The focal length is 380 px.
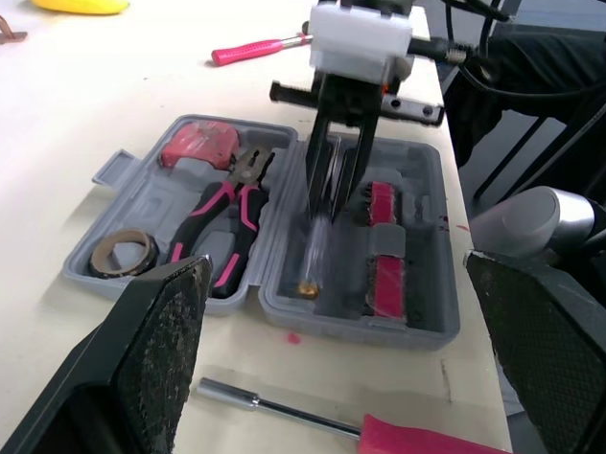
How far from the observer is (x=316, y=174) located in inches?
9.35

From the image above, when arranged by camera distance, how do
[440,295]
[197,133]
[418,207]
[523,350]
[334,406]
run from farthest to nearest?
[197,133] > [418,207] > [440,295] > [334,406] > [523,350]

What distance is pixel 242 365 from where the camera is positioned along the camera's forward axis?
20.6cm

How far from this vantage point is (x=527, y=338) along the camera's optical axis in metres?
0.076

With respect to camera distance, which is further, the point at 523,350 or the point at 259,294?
the point at 259,294

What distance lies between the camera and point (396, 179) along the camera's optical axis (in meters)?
0.297

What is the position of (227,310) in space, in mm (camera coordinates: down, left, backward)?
(49, 44, -221)

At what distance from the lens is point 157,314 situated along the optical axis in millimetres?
67

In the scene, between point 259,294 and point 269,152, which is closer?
point 259,294

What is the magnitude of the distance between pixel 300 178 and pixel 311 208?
0.153ft

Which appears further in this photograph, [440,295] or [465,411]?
[440,295]

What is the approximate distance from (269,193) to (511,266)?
212 mm

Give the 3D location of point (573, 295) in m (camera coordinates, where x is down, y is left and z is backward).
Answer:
(0.013, -0.050, -0.069)

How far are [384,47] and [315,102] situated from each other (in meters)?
0.086

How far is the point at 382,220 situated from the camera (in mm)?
263

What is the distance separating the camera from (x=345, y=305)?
22.5cm

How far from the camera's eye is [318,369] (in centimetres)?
20.6

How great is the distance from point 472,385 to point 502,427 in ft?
0.076

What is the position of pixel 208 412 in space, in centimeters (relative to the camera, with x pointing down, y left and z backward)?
(9.4, 4.8, -19.0)

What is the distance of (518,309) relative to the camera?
0.080m

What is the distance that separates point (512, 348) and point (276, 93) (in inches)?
8.31

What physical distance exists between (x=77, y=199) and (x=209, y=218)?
115 millimetres

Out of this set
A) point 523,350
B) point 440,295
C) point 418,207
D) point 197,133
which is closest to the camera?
point 523,350
